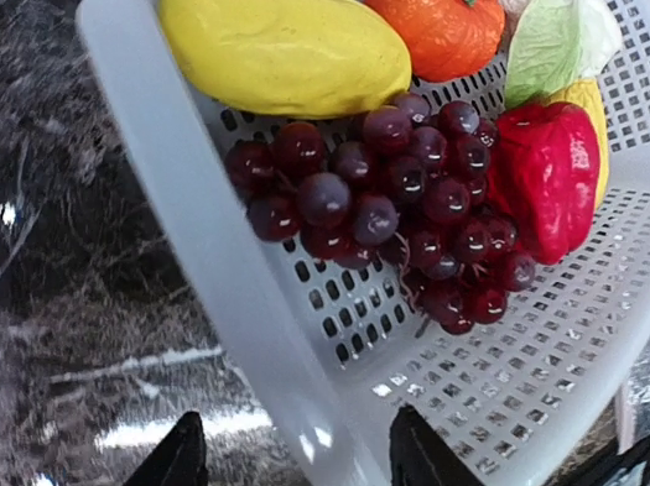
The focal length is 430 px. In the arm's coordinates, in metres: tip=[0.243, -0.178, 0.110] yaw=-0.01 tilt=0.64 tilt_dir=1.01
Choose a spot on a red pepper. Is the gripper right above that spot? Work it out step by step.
Red pepper: pixel (546, 153)
Spot straight below the gripper: (218, 347)
Gap right in the image ≈ 0.144 m
Gap up in the image ≈ 0.086 m
Image right, in the arm's axes = (cos(yaw), sin(yaw)) = (cos(-0.01), sin(-0.01)) = (1.000, -0.010)
Image up, in the arm's axes = (-sin(yaw), cos(yaw)) = (0.010, 1.000)
Move = gap right * image right + gap up * image up = 0.144 * (1.000, -0.010) + 0.086 * (0.010, 1.000) = (0.145, 0.085) m
Goal = tip + move = (0.243, -0.178) + (0.145, 0.085) = (0.388, -0.093) m
Distance to move = sqrt(0.145^2 + 0.085^2) = 0.168 m
Lined up (within 0.02 m)? 0.168 >= 0.02, so no
